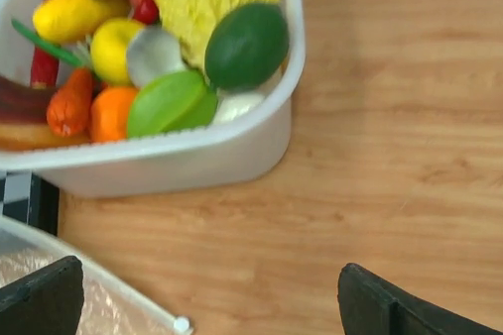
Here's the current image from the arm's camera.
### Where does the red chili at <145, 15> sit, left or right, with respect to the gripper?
Left.

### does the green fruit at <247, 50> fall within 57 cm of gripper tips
Yep.

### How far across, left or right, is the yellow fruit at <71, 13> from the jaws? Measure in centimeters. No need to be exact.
Left 17 cm.

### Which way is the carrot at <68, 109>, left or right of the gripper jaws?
Left.

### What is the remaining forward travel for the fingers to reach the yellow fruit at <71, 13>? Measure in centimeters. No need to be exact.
39 cm.

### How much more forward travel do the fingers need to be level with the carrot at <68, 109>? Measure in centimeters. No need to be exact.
24 cm.

